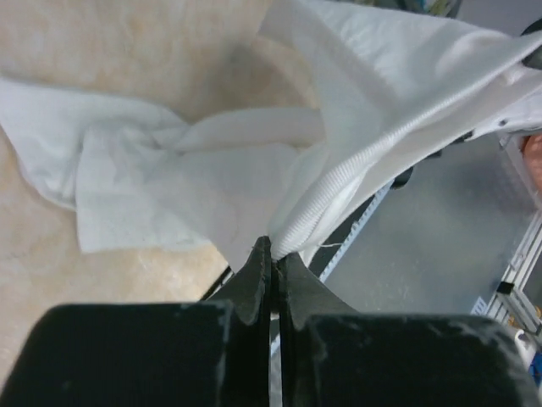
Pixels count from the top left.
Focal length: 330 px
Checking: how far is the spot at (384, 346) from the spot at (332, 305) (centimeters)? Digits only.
4.8

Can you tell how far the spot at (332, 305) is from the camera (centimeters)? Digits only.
7.8

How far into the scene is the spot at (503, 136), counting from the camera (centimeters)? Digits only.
70.9

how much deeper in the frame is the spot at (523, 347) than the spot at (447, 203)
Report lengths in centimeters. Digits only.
11.6

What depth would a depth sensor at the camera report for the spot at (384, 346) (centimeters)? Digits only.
3.1

